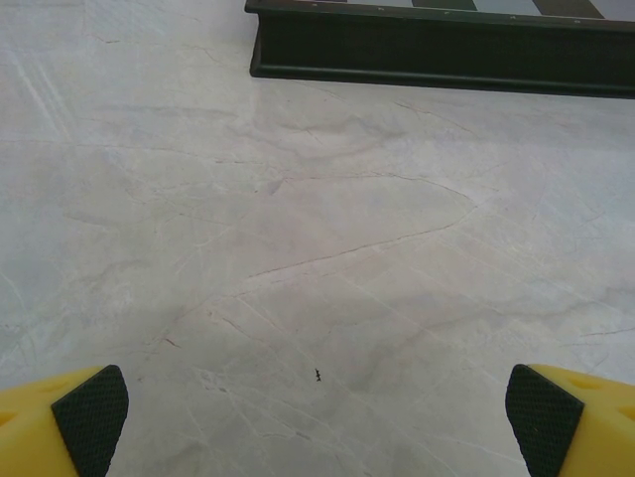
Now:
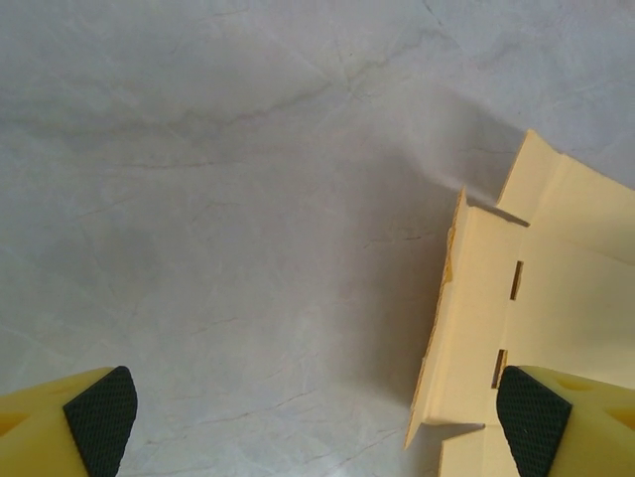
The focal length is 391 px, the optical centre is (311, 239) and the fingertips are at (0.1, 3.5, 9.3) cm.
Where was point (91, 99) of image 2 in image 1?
[545, 291]
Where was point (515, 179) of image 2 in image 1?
out of view
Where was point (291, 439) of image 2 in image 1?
out of view
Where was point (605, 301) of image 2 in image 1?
out of view
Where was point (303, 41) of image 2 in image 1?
out of view
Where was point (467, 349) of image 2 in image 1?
out of view
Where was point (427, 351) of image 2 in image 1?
out of view
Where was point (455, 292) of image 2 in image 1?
out of view
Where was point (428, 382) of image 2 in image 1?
out of view
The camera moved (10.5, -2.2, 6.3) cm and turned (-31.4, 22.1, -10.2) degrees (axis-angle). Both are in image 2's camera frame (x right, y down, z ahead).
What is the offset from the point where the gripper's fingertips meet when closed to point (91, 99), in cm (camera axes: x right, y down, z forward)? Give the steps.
Match in image 1: (545, 291)
Lens distortion: small
With the camera's turn undone = (545, 291) rotated by (31.4, -22.1, 10.2) degrees = (384, 99)
Disparity in x = 384 - 91 = 293 px
Pixels from centre = 384 - 311 = 73 px
Depth = (focal length * move right - pixels from centre * move ahead) / disparity = (391 * 10.5 - 73 * 6.3) / 293 = (4105.5 - 459.9) / 293 = 3645.6 / 293 = 12.4 cm
Right of the camera = (x - centre x) * depth / focal length = (91 - 311) * 12.4 / 391 = -7.0 cm
Down from the camera = (y - centre y) * depth / focal length = (99 - 239) * 12.4 / 391 = -4.4 cm
Offset = (right, down, depth) - fingertips = (-7.0, -4.4, 12.4) - (0.1, 3.5, 9.3) = (-7.1, -7.9, 3.1) cm
Between the fingers? no
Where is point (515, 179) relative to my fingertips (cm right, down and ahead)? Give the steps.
Match in image 1: out of view, so can't triangulate
Depth ~ 18.3 cm
Right of the camera = (x - centre x) * depth / focal length = (515 - 311) * 18.3 / 391 = 9.5 cm
Down from the camera = (y - centre y) * depth / focal length = (179 - 239) * 18.3 / 391 = -2.8 cm
Offset = (right, down, depth) - fingertips = (9.5, -2.8, 18.3) - (0.1, 3.5, 9.3) = (9.4, -6.3, 9.0) cm
Between the fingers? no
